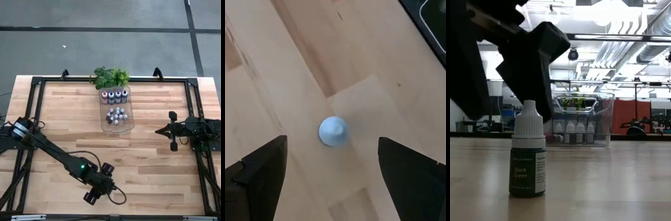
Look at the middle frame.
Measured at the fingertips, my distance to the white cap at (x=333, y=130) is 0.5 inches.
